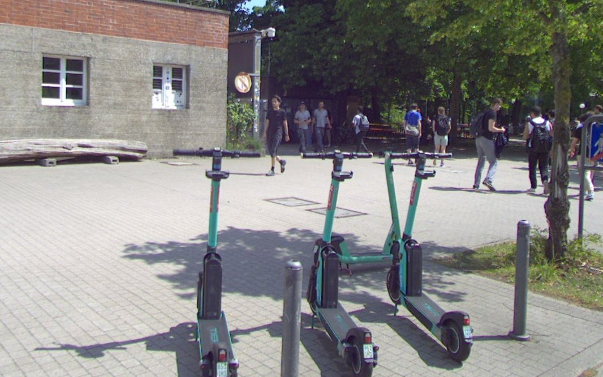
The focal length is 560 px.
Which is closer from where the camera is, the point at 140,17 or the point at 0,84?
the point at 0,84

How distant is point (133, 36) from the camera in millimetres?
13976

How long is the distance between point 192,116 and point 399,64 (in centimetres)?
1407

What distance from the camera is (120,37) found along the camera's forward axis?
1371 cm

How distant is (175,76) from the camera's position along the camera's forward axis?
1541cm

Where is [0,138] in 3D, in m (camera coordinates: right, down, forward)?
(-6.79, -1.06, 12.02)

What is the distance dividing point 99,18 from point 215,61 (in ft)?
12.1

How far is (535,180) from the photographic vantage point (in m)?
12.7

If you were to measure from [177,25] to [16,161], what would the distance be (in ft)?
18.0

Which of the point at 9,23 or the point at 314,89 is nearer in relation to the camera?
the point at 9,23

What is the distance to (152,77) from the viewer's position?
1473 cm

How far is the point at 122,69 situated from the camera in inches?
547

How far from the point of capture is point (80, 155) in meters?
13.1

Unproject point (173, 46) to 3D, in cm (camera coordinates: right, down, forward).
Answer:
(-350, -374, 1482)

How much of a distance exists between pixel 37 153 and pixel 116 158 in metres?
1.90

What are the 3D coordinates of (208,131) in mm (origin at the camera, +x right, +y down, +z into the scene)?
(-2699, -1582, 15938)

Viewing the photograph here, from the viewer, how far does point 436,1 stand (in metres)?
6.38

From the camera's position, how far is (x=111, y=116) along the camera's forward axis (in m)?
13.8

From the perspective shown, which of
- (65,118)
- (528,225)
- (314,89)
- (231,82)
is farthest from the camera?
(314,89)

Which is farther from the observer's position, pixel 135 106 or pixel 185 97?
pixel 185 97

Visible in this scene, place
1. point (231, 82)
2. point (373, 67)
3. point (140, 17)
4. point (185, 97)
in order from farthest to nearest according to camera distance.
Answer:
point (373, 67), point (231, 82), point (185, 97), point (140, 17)

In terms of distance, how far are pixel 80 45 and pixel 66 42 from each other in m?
0.37

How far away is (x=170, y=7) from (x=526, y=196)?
9.78m
